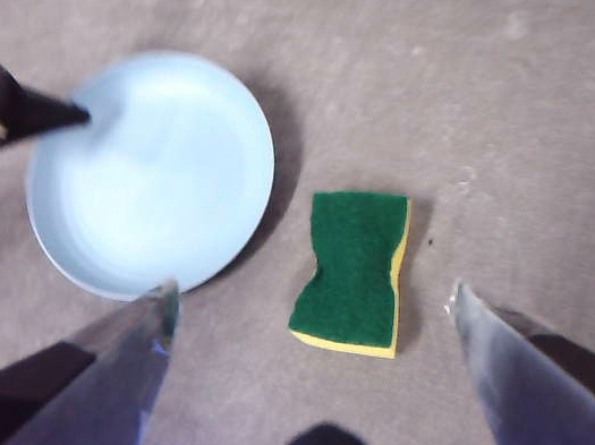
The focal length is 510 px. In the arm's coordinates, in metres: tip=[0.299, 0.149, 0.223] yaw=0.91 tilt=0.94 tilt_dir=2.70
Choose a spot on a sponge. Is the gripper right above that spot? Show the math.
Sponge: pixel (346, 309)
Going straight down, the gripper lands at: (413, 411)
Error right in the image ≈ -0.033 m
Error up in the image ≈ 0.053 m
Image right, in the arm's axes = (cos(yaw), sin(yaw)) = (cos(0.91), sin(0.91)) = (0.614, 0.790)
Image up, in the arm's axes = (-sin(yaw), cos(yaw)) = (-0.790, 0.614)
Move = error right × image right + error up × image up = -0.033 × (0.614, 0.790) + 0.053 × (-0.790, 0.614) = (-0.062, 0.006) m
Goal = tip + move = (0.299, 0.149) + (-0.062, 0.006) = (0.237, 0.155) m
Distance to move = √((-0.062)² + 0.006²) = 0.062 m
Lined up (within 0.02 m)? 0.062 ≥ 0.02, so no
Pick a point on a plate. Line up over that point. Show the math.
Plate: pixel (149, 194)
Going straight down, the gripper lands at: (413, 411)
Error right in the image ≈ -0.209 m
Error up in the image ≈ 0.177 m
Image right, in the arm's axes = (cos(yaw), sin(yaw)) = (cos(0.91), sin(0.91)) = (0.614, 0.790)
Image up, in the arm's axes = (-sin(yaw), cos(yaw)) = (-0.790, 0.614)
Move = error right × image right + error up × image up = -0.209 × (0.614, 0.790) + 0.177 × (-0.790, 0.614) = (-0.268, -0.056) m
Goal = tip + move = (0.299, 0.149) + (-0.268, -0.056) = (0.031, 0.093) m
Distance to move = √((-0.268)² + (-0.056)²) = 0.274 m
Lined up before the move (within 0.02 m)? 0.274 ≥ 0.02, so no
